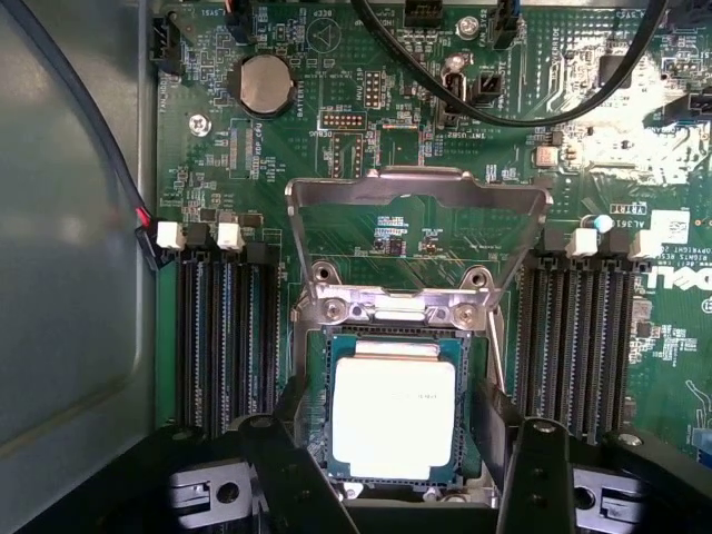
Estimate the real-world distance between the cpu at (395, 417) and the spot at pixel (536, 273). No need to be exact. Somewhere around 7 cm.
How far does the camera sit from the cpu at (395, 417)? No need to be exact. Estimated at 15 cm.
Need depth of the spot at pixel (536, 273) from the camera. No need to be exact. Approximately 15 cm.
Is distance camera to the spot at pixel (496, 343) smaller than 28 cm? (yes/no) Yes.
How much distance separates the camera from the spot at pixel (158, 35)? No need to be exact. Depth: 15 cm.
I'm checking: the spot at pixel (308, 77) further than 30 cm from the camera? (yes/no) No.
